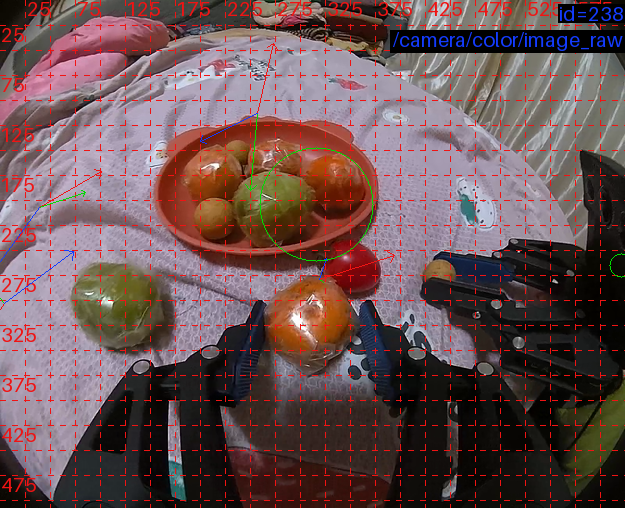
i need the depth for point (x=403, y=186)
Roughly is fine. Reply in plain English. 181 mm, roughly.
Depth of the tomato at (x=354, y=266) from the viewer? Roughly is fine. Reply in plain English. About 123 mm from the camera.
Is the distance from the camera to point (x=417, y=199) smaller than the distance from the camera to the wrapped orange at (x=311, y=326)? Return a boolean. false
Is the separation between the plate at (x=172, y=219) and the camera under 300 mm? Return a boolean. true
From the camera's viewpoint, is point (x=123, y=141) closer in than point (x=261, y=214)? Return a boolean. false
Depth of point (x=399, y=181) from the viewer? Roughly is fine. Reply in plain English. Roughly 184 mm.
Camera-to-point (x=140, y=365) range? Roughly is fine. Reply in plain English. About 62 mm from the camera.
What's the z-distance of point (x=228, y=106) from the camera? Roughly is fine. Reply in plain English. About 221 mm.
